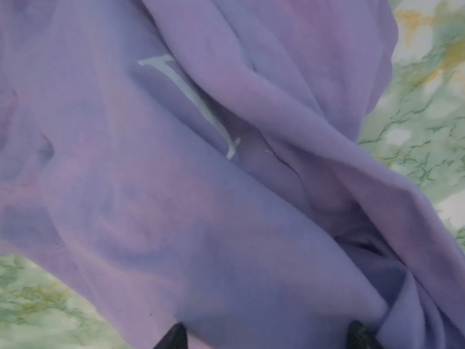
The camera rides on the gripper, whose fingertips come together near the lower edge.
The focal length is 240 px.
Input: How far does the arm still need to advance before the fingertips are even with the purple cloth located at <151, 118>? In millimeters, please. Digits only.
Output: 37
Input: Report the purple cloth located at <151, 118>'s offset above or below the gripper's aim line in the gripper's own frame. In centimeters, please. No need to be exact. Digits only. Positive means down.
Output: -7
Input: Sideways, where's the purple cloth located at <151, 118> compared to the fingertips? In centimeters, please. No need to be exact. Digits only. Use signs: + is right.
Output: -4
